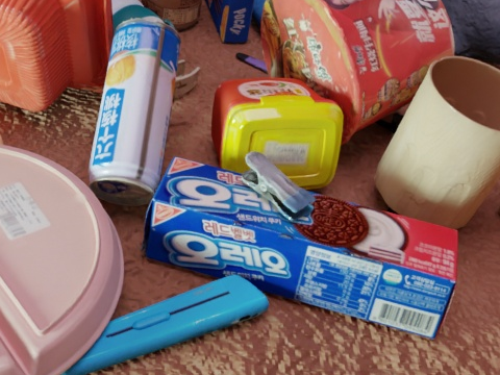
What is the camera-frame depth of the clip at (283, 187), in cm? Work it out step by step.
Edges: (244, 158), (312, 212)
Actual size parallel to the image plane ~ 5.8 cm
Size in the image = sqrt((312 - 244)**2 + (212 - 158)**2) = 87 px
Focal length ~ 960 px
Depth = focal length * actual size / size in the image = 960 * 5.8 / 87 = 64.0 cm
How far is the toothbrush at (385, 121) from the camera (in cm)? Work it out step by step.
Edges: (236, 58), (404, 112)
Actual size parallel to the image plane ~ 15.5 cm
Size in the image = sqrt((404 - 236)**2 + (112 - 58)**2) = 176 px
Depth = focal length * actual size / size in the image = 960 * 15.5 / 176 = 84.5 cm
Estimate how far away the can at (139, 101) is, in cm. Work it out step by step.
Edges: (152, 17), (121, 206)
Actual size parallel to the image plane ~ 14.4 cm
Size in the image = sqrt((152 - 121)**2 + (206 - 17)**2) = 192 px
Depth = focal length * actual size / size in the image = 960 * 14.4 / 192 = 72.0 cm
